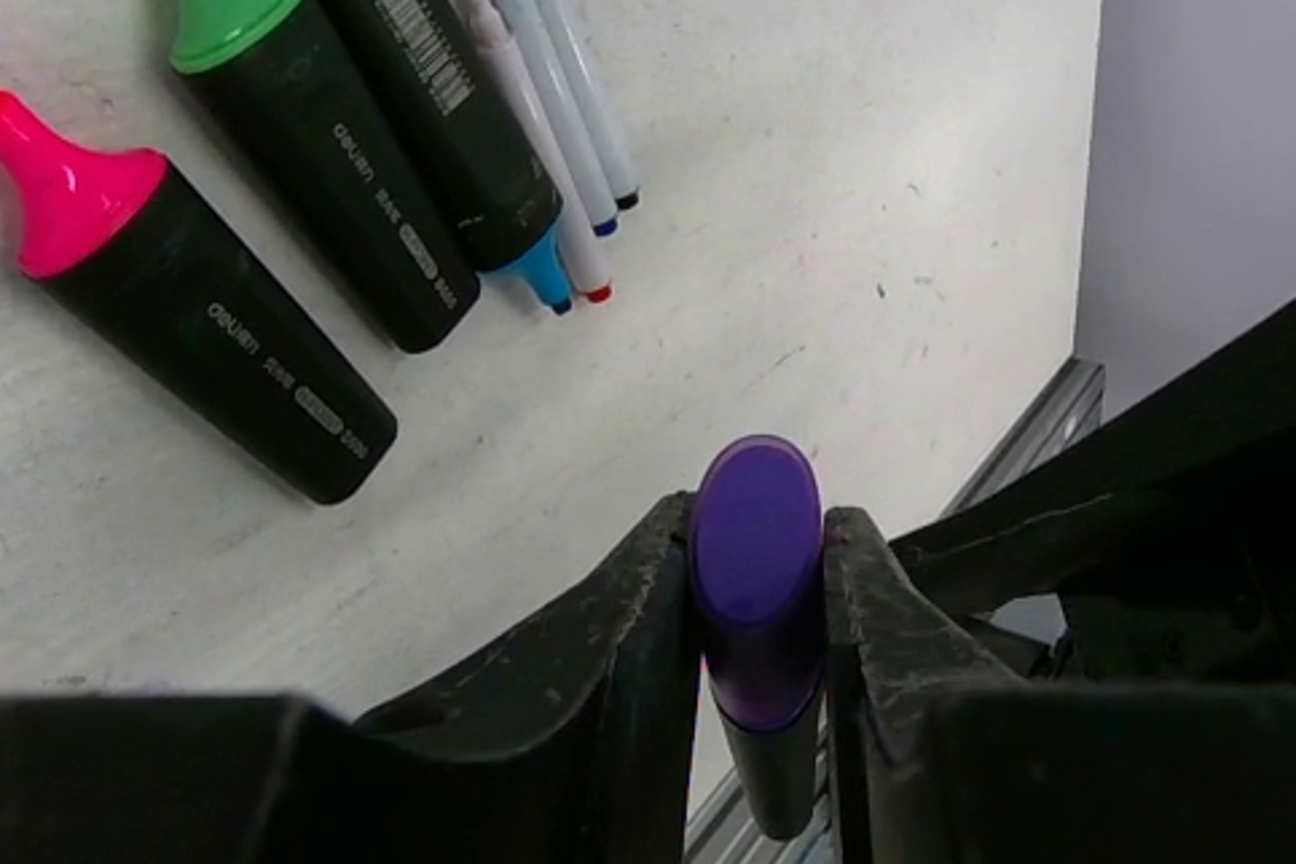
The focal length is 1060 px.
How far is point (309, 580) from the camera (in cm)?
22.2
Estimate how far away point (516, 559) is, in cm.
27.8
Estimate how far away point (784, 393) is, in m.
0.38
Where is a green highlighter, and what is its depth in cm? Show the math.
Position in the image: (261, 55)
Edge pixels: (233, 138), (349, 60)
Span in the image = √((349 - 233)² + (138 - 60)²) = 140 px
Real span ≈ 2.4 cm
Depth = focal length × real span / span in the image = 1060 × 2.4 / 140 = 18.2 cm
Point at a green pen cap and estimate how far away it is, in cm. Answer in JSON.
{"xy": [237, 1], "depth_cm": 16.8}
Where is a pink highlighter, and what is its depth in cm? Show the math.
Position in the image: (122, 242)
Edge pixels: (110, 342), (214, 213)
Span in the image = √((214 - 110)² + (342 - 213)²) = 166 px
Real span ≈ 2.6 cm
Depth = focal length × real span / span in the image = 1060 × 2.6 / 166 = 16.6 cm
